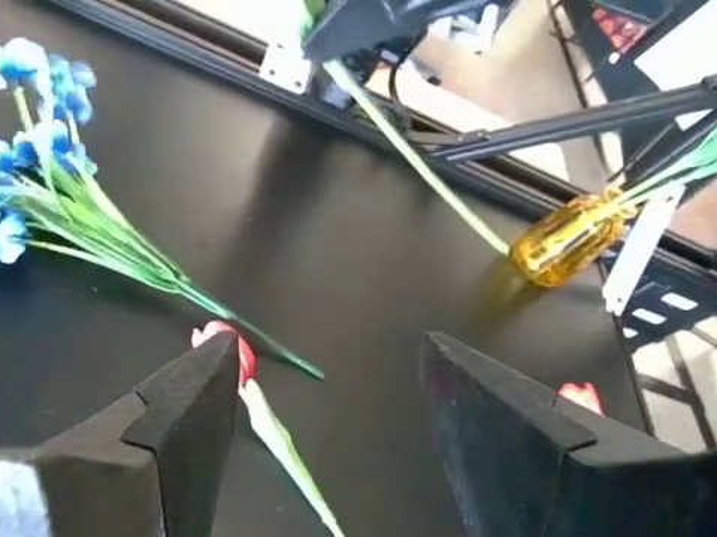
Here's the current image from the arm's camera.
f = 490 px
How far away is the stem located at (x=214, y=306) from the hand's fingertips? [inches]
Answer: The stem located at (x=214, y=306) sits 10.0 inches from the gripper's fingertips.
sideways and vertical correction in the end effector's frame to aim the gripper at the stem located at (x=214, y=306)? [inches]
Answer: The alignment correction needed for the stem located at (x=214, y=306) in gripper coordinates is 2.6 inches left and 3.5 inches down.
